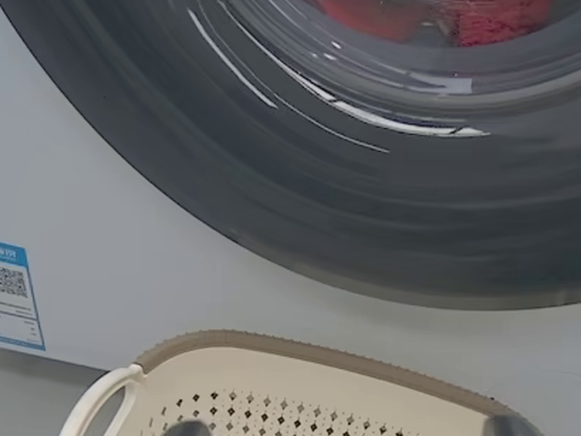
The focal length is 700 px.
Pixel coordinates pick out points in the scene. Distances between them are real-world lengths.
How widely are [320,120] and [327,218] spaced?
50mm

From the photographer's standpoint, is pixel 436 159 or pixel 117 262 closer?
pixel 436 159

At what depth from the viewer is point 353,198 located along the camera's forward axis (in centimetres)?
36.2

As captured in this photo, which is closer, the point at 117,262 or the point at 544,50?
the point at 544,50

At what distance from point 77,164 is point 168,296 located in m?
0.105

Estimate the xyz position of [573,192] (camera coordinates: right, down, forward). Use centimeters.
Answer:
(14.0, -1.3, 33.9)

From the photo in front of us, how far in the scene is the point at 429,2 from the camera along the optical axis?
15.44 inches

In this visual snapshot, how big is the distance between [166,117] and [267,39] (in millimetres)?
64

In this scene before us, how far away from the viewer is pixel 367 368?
41.8 cm

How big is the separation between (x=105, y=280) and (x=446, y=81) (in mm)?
257

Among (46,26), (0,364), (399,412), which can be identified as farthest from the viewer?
(0,364)

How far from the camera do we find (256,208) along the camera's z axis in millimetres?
373

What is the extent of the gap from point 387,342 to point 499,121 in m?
0.170

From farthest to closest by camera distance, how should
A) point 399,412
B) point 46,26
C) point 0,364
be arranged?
point 0,364 > point 399,412 > point 46,26

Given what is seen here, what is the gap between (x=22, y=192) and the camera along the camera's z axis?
446 mm

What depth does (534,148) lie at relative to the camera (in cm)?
34.4

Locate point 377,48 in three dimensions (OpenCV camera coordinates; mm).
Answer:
(46, -87, 374)

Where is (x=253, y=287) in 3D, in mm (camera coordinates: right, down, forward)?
(-23, 46, 452)

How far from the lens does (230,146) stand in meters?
0.361

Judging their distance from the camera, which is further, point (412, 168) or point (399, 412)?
point (399, 412)

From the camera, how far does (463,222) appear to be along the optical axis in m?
0.356

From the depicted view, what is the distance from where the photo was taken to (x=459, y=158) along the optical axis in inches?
13.85

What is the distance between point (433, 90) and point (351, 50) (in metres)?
0.047
